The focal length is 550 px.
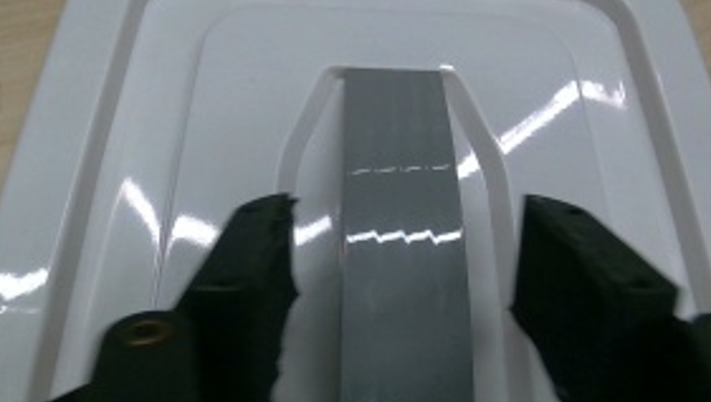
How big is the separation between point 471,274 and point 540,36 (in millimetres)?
73

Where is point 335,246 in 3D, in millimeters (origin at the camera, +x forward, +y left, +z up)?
(121, 4, -10)

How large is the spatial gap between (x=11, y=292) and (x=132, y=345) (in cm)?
6.7

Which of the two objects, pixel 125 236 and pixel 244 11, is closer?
pixel 125 236

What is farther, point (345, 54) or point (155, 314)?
point (345, 54)

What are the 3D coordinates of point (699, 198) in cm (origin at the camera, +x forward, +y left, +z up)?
(13.6, -8.6, 0.1)

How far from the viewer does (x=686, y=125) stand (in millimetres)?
142

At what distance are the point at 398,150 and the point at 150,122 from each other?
0.06 meters

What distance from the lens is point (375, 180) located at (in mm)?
117

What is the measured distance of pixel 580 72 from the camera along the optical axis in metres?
0.15

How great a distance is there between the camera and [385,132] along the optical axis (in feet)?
0.41

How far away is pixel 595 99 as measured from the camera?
14.8 centimetres

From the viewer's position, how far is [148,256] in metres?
0.12

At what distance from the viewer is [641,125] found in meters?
0.15

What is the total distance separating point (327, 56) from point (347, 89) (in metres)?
0.02

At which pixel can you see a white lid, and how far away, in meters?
(137,99), 0.140 meters

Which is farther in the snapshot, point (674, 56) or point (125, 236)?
point (674, 56)

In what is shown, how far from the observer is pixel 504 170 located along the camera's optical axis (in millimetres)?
139
